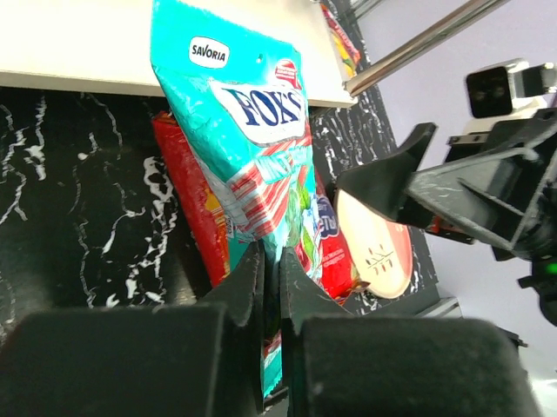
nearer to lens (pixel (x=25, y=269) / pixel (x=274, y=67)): pixel (x=274, y=67)
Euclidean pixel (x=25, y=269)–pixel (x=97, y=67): 14.3 cm
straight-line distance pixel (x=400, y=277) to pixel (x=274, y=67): 45.6 cm
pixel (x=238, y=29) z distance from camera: 13.8 cm
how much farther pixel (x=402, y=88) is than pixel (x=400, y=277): 23.3 cm
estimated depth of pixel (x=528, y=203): 21.5 cm
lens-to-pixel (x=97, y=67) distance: 22.7 cm
